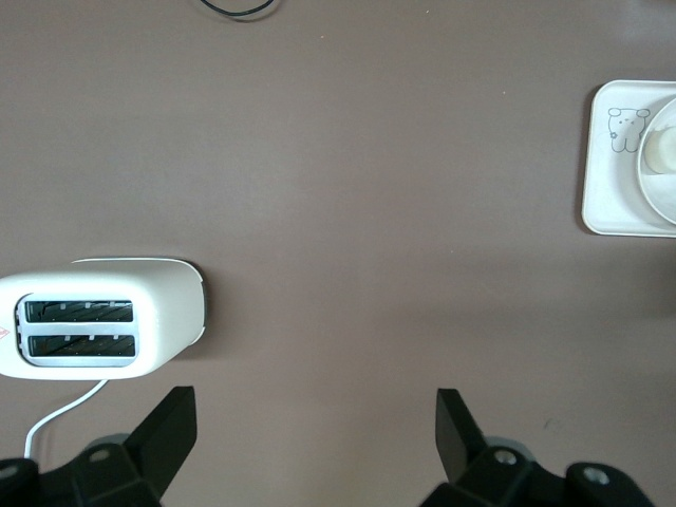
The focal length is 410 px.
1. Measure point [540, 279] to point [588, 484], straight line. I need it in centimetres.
Roughly 57.8 cm in a straight line.
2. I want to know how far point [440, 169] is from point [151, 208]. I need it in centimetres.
Somewhere around 43.5 cm.
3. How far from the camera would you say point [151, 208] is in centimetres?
About 61.1 cm.
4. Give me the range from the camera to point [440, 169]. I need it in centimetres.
Depth: 60.2 cm.
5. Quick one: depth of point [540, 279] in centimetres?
That's 61.6 cm.
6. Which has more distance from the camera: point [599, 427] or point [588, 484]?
The farther one is point [599, 427].
